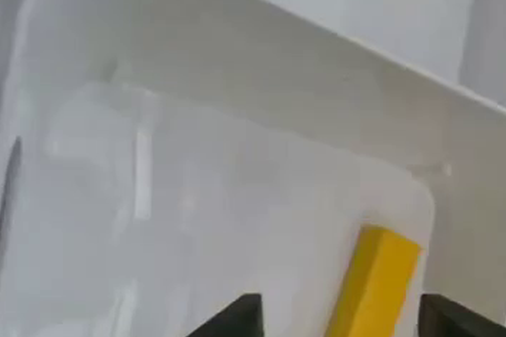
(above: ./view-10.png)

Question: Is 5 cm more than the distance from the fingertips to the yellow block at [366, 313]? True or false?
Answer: false

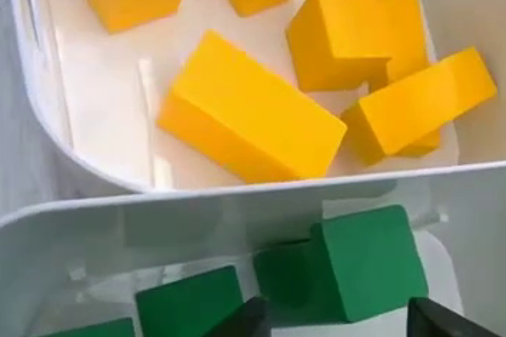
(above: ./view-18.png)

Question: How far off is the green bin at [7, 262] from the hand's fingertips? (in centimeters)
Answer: 7.4 cm

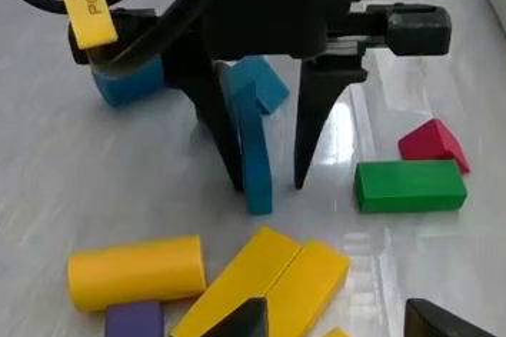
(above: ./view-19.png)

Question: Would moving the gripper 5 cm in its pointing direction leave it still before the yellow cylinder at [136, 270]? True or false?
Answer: true

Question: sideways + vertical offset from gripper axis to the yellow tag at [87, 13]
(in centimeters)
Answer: 8.8 cm left, 7.5 cm up

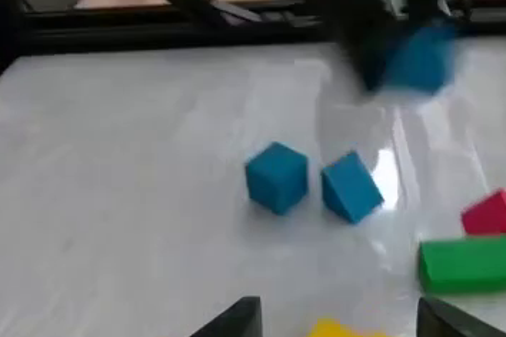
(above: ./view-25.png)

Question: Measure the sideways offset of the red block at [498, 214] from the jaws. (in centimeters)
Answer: 10.8 cm right

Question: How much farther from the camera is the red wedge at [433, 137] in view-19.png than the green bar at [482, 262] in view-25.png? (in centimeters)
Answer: 4.2 cm

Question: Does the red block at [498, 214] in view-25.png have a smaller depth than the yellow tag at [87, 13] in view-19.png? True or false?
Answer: false

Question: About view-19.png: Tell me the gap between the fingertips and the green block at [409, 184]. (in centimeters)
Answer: 17.6 cm

